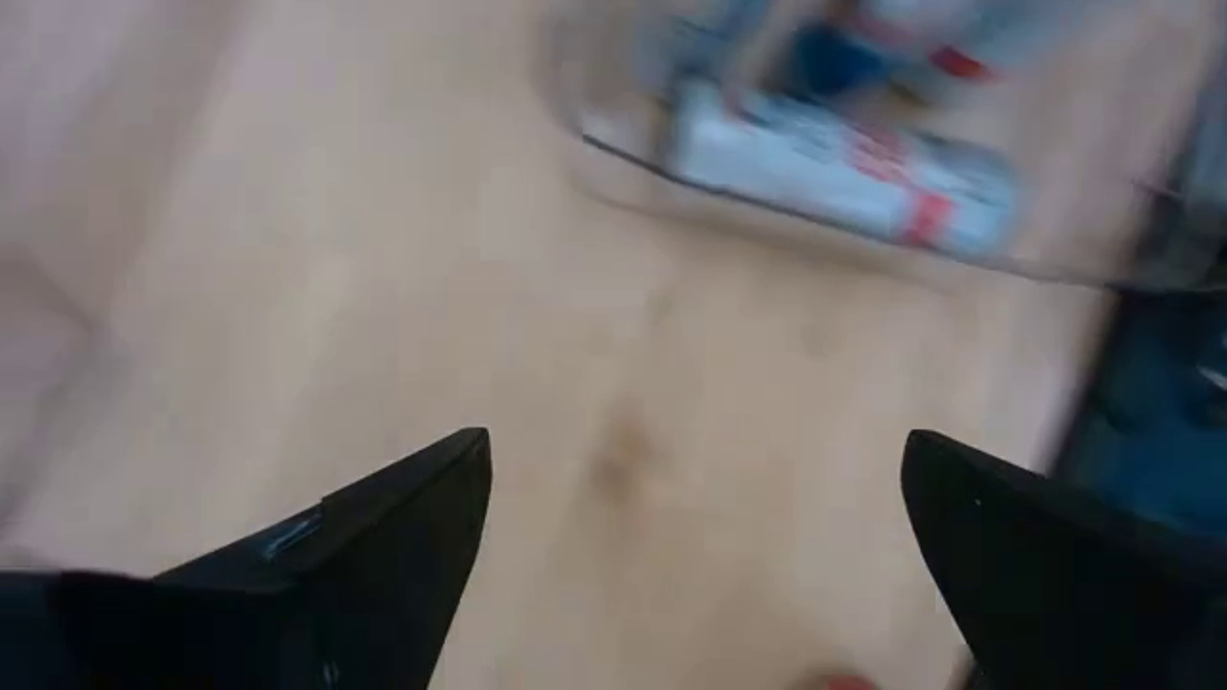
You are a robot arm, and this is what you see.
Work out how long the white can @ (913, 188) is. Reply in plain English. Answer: In real life, the white can @ (913, 188) is about 159 millimeters long.
